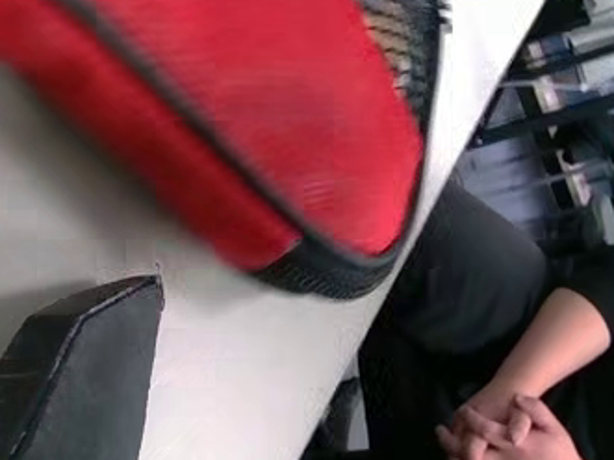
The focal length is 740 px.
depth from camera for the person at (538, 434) About 28.0 in.
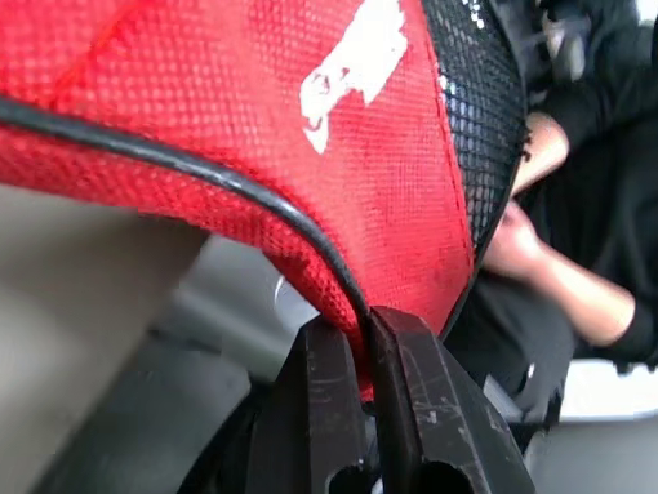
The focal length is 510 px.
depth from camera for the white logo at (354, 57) About 4.0 in.
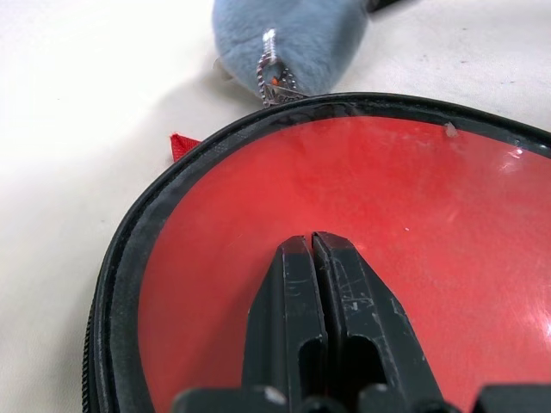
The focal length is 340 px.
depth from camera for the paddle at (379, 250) About 4.3 in.
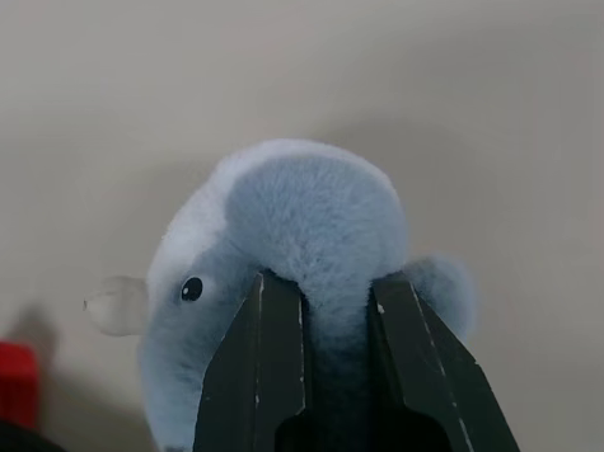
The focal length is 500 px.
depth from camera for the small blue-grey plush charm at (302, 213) About 3.4 in.
